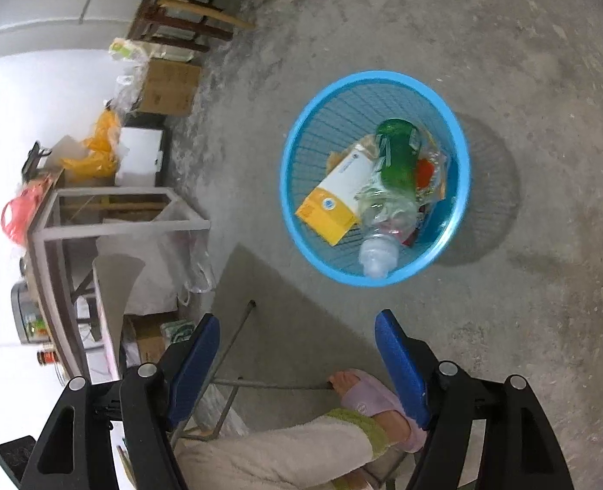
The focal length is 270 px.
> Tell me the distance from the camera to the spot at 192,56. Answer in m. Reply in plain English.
I'd estimate 1.068 meters.
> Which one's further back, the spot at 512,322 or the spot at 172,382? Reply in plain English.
The spot at 512,322.
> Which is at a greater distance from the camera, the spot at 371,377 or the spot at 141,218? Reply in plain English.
It's the spot at 141,218.
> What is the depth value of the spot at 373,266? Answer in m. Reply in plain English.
Estimated at 0.254 meters.
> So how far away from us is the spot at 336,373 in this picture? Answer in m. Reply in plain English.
0.583 meters.
